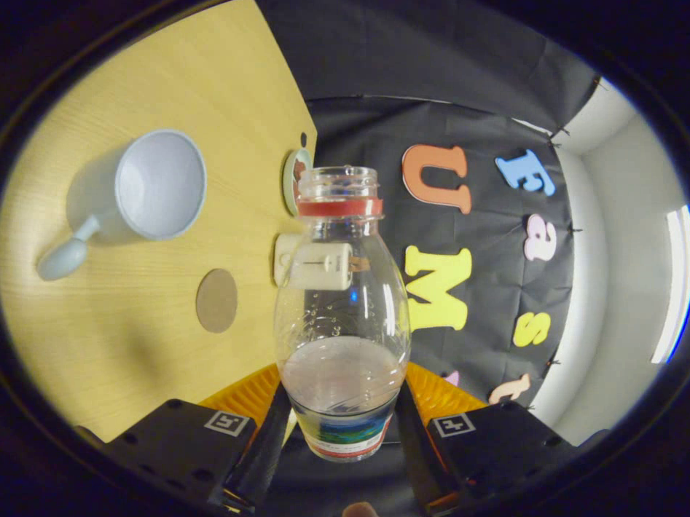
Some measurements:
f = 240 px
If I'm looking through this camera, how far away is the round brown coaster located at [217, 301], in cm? 34.9 cm
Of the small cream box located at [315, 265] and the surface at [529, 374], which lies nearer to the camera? the small cream box located at [315, 265]
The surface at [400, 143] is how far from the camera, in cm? 86.5 cm
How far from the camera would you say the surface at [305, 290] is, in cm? 9.0 cm
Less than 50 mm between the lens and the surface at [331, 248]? no
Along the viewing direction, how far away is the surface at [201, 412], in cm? 6.2 cm
